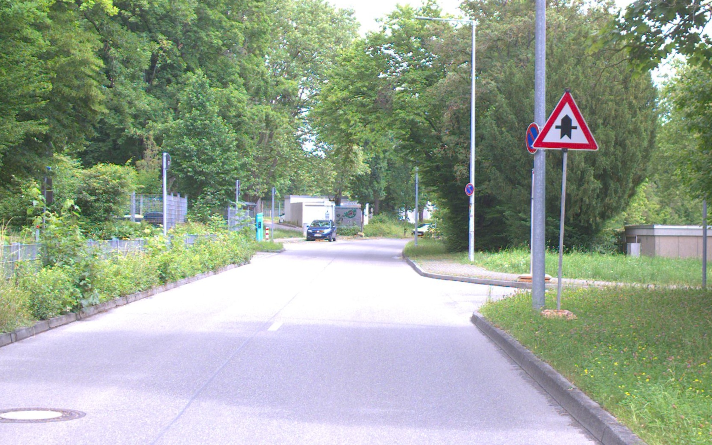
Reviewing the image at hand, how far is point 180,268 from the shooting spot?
1143 inches

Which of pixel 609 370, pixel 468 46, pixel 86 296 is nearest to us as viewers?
pixel 609 370

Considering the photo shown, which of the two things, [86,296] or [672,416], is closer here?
[672,416]

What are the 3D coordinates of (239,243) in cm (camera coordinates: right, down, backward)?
(-327, 57, -4136)

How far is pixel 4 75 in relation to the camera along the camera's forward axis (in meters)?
35.7

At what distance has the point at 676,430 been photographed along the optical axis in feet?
30.5

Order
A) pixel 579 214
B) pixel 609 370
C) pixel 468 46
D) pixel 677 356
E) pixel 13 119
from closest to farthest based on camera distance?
pixel 609 370
pixel 677 356
pixel 13 119
pixel 579 214
pixel 468 46

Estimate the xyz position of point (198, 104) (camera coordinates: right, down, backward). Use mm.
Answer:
(-7886, -5904, -73994)

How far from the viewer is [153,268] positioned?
26.0 m

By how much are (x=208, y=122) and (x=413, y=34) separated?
16280mm

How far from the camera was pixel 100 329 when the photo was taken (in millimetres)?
18605

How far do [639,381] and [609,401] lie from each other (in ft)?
1.13

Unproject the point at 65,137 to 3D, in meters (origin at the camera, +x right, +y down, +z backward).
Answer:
(-8.77, -2.55, -44.55)

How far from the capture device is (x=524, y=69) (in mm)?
53692

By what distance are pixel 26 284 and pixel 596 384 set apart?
27.0ft

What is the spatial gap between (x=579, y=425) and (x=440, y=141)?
53852 mm

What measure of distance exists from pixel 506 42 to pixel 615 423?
1941 inches

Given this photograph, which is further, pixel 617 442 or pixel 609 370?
pixel 609 370

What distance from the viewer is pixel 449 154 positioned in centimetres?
6439

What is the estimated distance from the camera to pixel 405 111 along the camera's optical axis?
6212 cm

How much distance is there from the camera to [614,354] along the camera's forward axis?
43.3 feet

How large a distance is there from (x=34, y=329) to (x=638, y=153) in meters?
36.5

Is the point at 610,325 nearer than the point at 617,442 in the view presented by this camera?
No
